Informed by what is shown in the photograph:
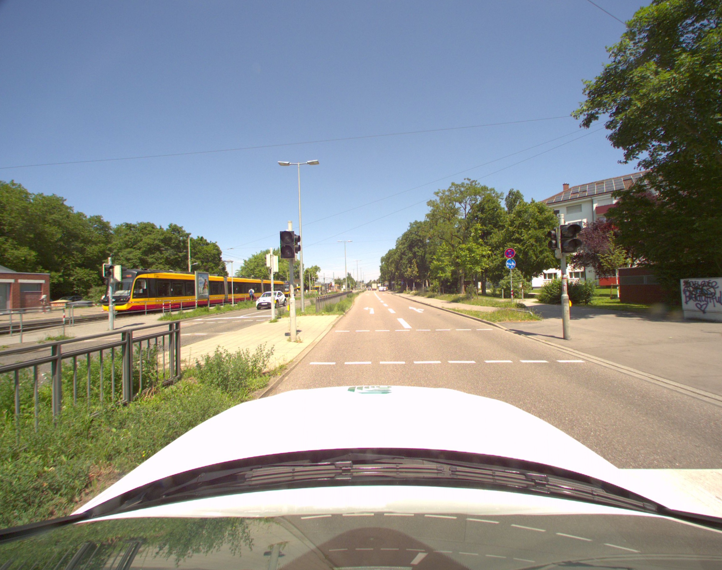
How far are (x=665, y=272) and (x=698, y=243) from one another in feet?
4.68

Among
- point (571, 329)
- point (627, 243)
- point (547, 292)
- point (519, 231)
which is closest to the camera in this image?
point (571, 329)

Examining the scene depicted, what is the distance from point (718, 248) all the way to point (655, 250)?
1722 millimetres

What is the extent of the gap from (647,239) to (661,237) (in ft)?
1.38

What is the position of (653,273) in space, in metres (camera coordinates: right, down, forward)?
(12.59, -0.44, 11.83)

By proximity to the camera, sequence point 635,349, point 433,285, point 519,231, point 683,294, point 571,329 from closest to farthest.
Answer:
point 635,349
point 571,329
point 683,294
point 519,231
point 433,285

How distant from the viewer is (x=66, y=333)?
407 inches

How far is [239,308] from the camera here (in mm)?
22937

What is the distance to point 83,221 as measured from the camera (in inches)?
2441

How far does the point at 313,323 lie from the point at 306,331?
2001mm

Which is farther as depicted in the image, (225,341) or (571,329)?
(571,329)

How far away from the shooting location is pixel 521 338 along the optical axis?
7646mm

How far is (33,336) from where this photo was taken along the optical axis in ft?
34.6

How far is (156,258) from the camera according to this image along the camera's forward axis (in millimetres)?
50433

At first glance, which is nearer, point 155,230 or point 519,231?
point 519,231

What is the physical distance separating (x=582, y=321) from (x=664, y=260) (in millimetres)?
5676

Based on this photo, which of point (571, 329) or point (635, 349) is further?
point (571, 329)

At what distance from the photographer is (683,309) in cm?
942

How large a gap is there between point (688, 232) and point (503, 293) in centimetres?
1441

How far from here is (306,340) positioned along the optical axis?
757 cm

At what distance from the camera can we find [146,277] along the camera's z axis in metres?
21.3

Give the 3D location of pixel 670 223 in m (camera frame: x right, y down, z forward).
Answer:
(11.65, -2.28, 10.35)

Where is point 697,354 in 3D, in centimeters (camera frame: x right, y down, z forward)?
(643, 136, 523)
